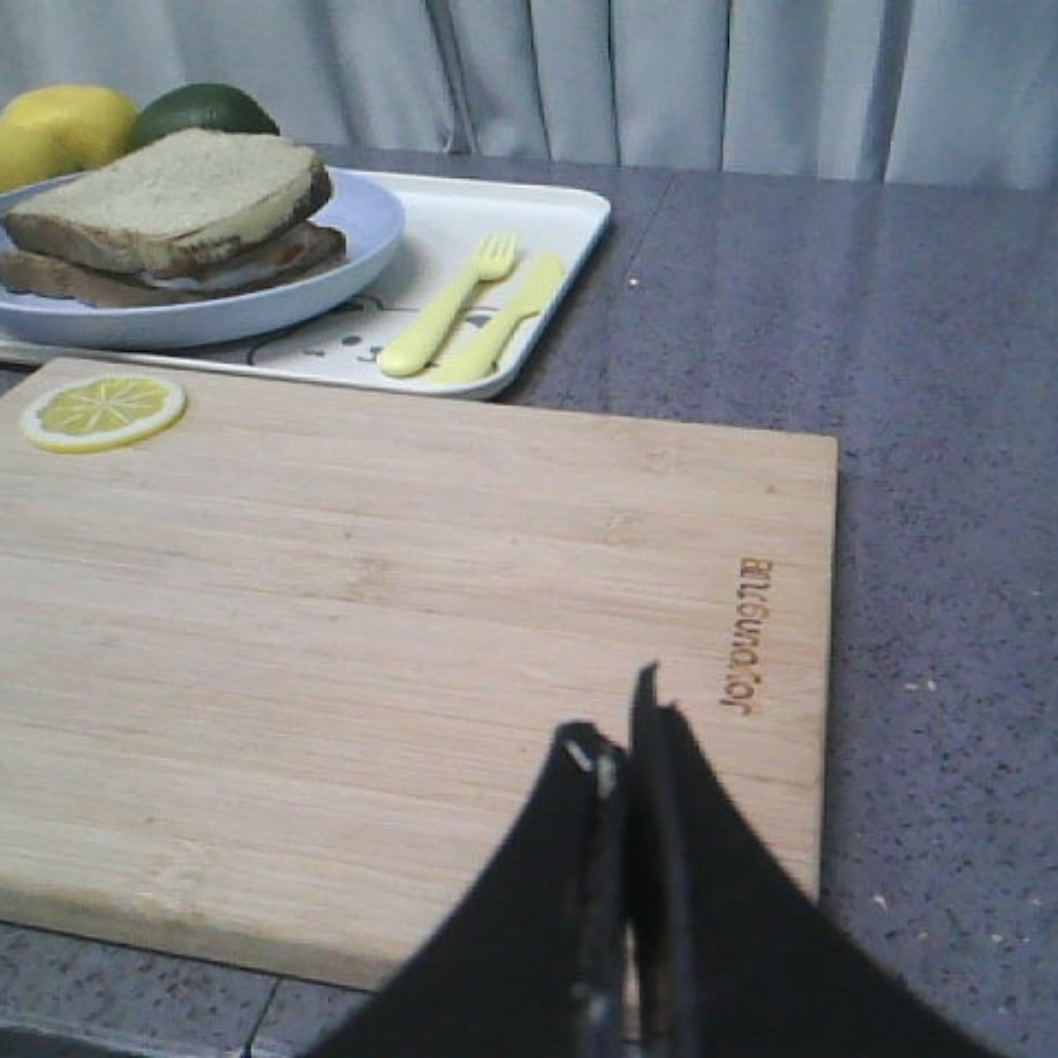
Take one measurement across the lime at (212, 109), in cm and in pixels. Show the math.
Physical size ≈ 7.2 cm
Endpoints: (136, 118), (259, 105)
Apparent size = √((259 - 136)² + (118 - 105)²) = 124 px
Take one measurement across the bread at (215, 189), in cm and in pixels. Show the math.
Physical size ≈ 12.3 cm
Endpoints: (61, 258), (308, 148)
Apparent size = √((308 - 61)² + (258 - 148)²) = 270 px
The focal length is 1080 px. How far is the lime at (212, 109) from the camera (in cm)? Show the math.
Distance = focal length · physical size / apparent size = 1080 · 7.2 / 124 = 62.7 cm
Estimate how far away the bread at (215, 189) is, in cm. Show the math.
Distance = focal length · physical size / apparent size = 1080 · 12.3 / 270 = 49.2 cm
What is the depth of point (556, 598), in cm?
33.3
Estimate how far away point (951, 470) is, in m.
0.43
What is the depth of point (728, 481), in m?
0.39
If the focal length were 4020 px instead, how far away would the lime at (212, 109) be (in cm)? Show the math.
Distance = focal length · physical size / apparent size = 4020 · 7.2 / 124 = 233.4 cm
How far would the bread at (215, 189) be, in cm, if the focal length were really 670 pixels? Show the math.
Distance = focal length · physical size / apparent size = 670 · 12.3 / 270 = 30.5 cm
